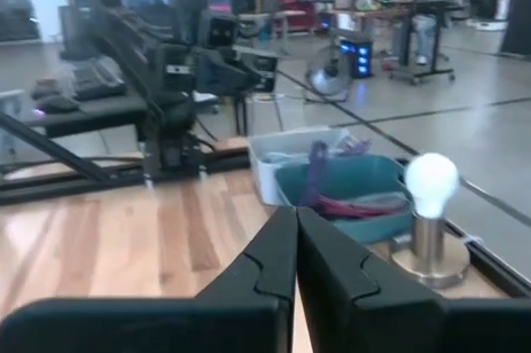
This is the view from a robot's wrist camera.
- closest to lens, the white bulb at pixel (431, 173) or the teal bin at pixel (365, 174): white bulb
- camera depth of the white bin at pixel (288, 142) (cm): 74
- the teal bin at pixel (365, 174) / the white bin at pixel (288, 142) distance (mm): 172
